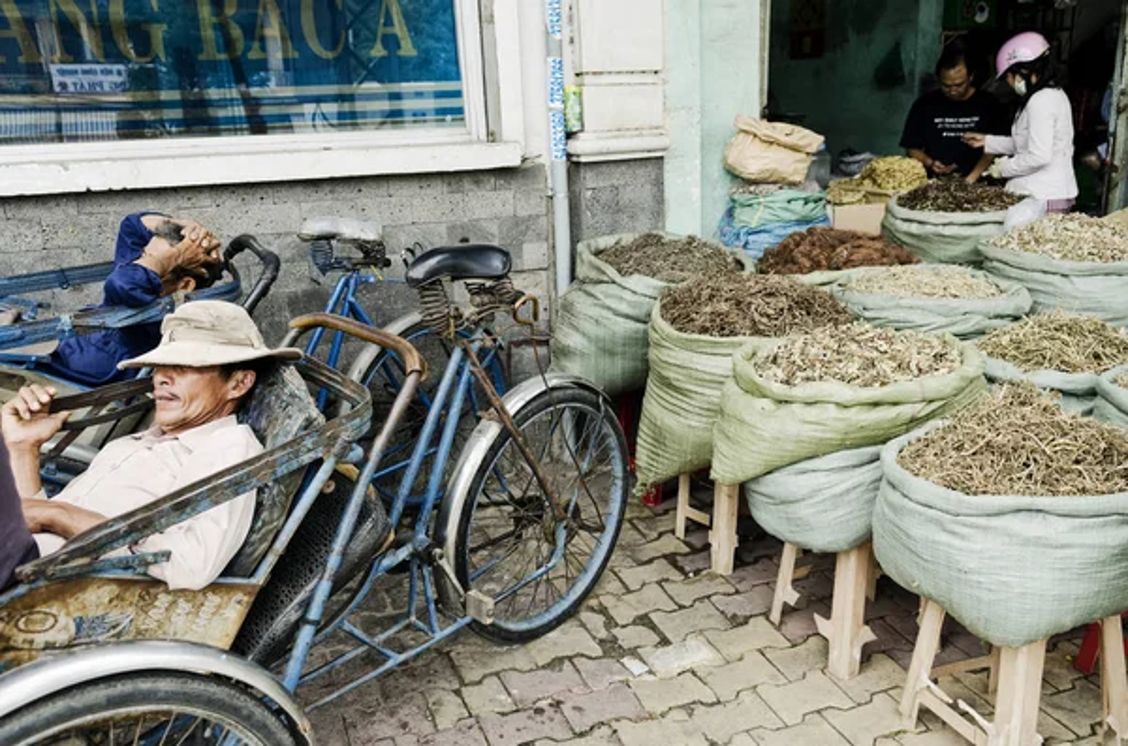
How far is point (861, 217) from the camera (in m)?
5.605
